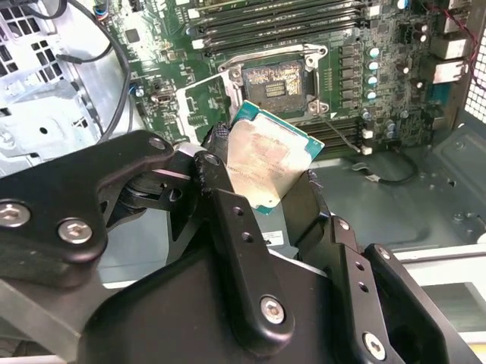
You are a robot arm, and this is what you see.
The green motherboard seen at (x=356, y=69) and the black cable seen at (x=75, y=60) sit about 270 mm from each other.
